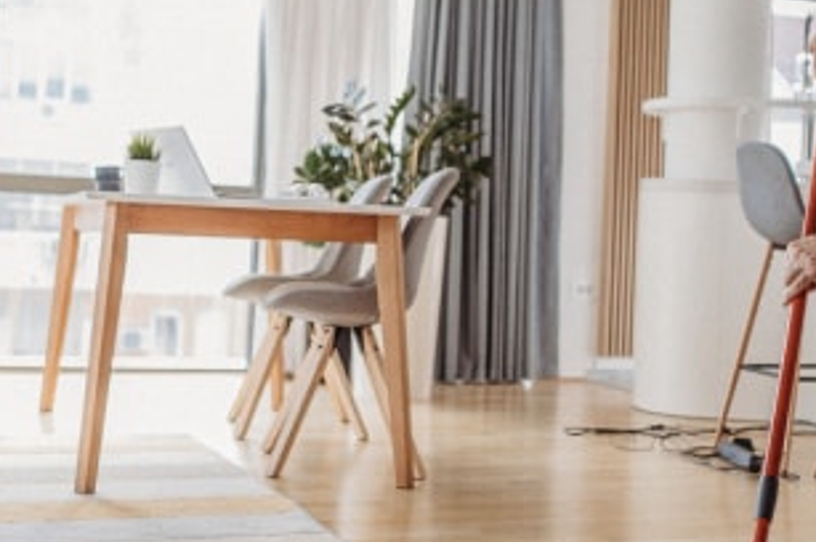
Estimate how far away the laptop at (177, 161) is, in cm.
416.0
